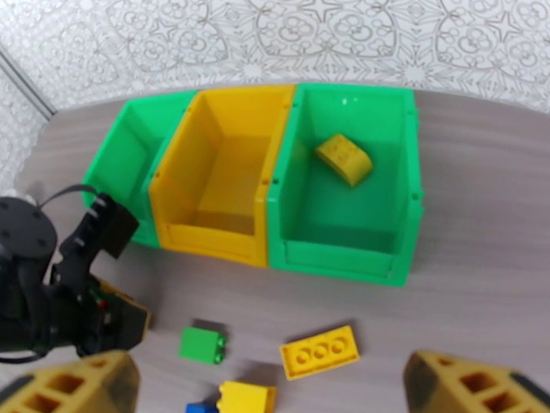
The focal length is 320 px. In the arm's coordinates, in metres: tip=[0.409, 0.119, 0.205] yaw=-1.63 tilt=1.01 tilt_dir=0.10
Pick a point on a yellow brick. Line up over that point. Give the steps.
Yellow brick: pixel (344, 158)
Going straight down, the gripper lands at: (335, 375)
Offset right in the picture ≈ 0.029 m
Offset up in the picture ≈ 0.207 m
Picture right, in the arm's axes = (cos(yaw), sin(yaw)) = (cos(-1.63), sin(-1.63)) = (-0.059, -0.998)
Picture up, in the arm's axes = (-sin(yaw), cos(yaw)) = (0.998, -0.059)
Move = offset right × picture right + offset up × picture up = 0.029 × (-0.059, -0.998) + 0.207 × (0.998, -0.059) = (0.205, -0.041) m
Goal = tip + move = (0.409, 0.119) + (0.205, -0.041) = (0.614, 0.078) m
Length of the move = √(0.205² + (-0.041)²) = 0.209 m
Already lined up (within 0.02 m)? 0.209 ≥ 0.02, so no
